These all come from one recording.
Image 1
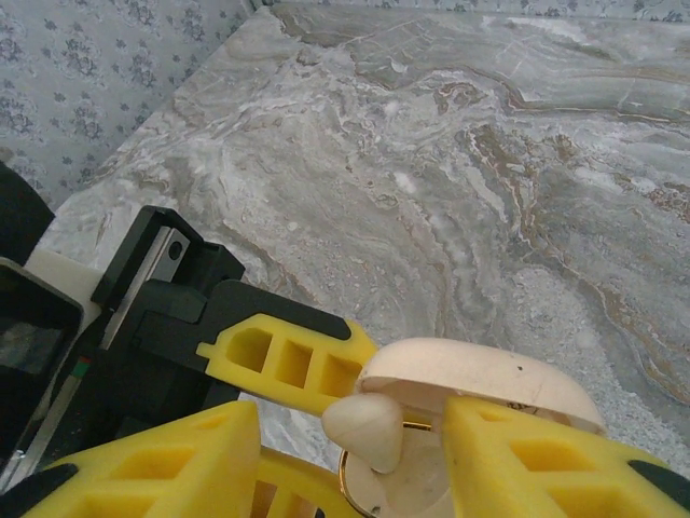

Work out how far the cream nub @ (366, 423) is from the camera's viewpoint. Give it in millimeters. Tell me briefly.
The estimated depth of the cream nub @ (366, 423) from the camera is 87 millimetres.
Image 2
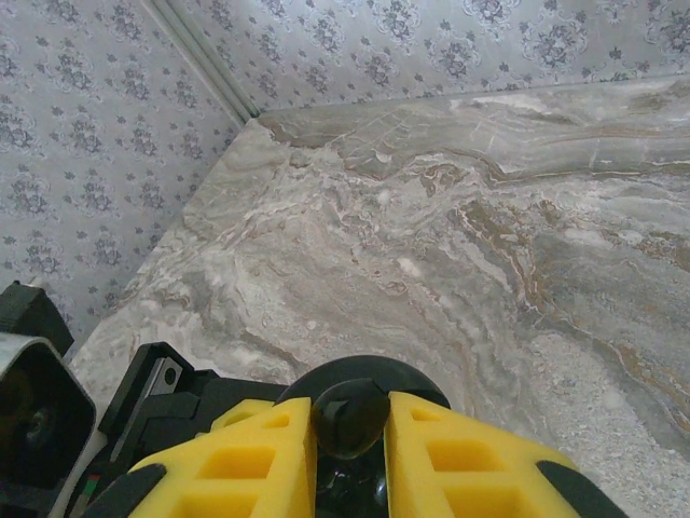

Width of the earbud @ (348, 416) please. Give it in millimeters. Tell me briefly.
For the earbud @ (348, 416), the width is 16 millimetres.
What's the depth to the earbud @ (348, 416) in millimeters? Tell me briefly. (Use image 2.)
The earbud @ (348, 416) is at a depth of 80 millimetres.
